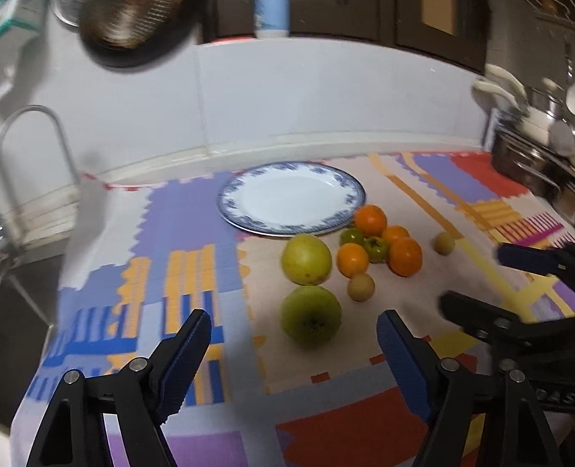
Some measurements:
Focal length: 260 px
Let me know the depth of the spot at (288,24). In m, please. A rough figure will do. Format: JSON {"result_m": 0.35}
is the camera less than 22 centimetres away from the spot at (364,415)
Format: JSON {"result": true}
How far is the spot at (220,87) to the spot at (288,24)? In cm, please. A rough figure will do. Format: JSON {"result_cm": 17}
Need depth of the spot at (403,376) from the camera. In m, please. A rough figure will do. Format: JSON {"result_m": 0.08}
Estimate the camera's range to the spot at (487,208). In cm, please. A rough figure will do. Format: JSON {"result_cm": 37}
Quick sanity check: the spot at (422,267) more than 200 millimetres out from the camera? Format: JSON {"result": true}
